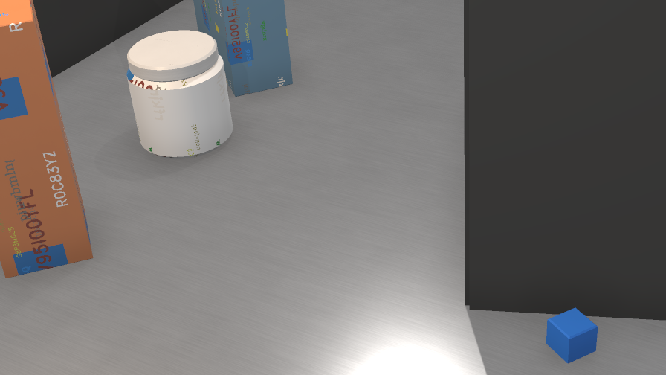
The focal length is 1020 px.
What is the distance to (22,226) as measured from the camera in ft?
2.605

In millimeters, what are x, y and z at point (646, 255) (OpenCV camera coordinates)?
(212, 46, 688)

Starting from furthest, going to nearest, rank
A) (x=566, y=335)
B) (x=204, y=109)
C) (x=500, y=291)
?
(x=204, y=109), (x=500, y=291), (x=566, y=335)

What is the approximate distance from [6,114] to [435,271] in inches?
13.42

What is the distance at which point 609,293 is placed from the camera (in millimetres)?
710

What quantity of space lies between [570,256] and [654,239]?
57 mm

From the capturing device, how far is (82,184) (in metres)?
0.927

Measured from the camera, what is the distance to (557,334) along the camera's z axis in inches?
26.95

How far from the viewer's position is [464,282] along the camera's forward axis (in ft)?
2.515

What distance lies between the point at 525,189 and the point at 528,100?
0.218 feet

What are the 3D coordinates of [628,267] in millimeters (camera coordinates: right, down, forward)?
(202, 55, 695)

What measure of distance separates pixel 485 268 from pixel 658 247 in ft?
0.388

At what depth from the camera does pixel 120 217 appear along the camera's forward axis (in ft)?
2.875

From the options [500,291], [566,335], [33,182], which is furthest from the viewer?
[33,182]

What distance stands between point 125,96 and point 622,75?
60.0cm

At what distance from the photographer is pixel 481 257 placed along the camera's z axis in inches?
28.04

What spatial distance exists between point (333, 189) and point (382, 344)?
0.208 m

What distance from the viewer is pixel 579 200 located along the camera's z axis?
673 mm

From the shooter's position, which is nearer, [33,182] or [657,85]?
[657,85]

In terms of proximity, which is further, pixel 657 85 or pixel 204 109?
pixel 204 109

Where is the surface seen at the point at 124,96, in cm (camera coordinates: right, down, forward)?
(-22.0, -9.6, 107.0)

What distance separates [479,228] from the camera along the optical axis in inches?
27.52
